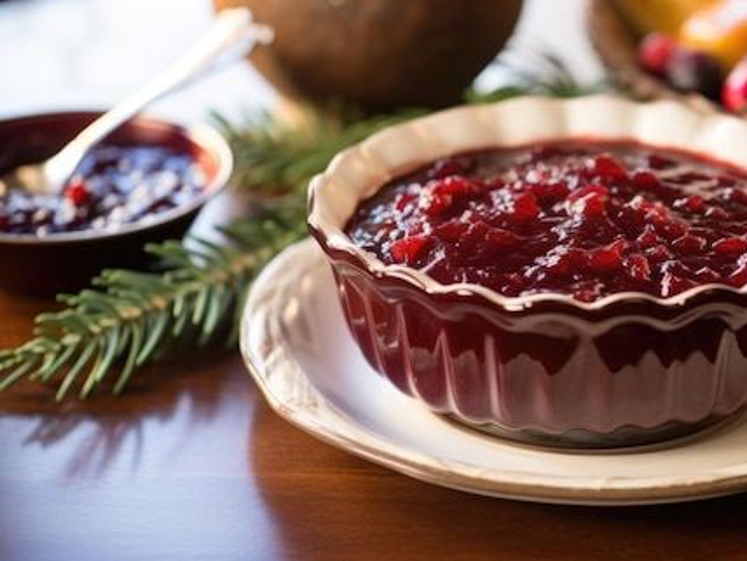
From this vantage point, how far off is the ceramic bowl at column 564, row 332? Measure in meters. Somewhere near 0.542m.
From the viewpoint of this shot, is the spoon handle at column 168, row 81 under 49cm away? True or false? false
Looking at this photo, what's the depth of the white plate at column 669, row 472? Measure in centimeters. The depth is 54.9cm.
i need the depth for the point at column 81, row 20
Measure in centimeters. 90.8cm or so.
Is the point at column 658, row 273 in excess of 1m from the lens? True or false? false
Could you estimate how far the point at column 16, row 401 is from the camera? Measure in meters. Around 0.602m.
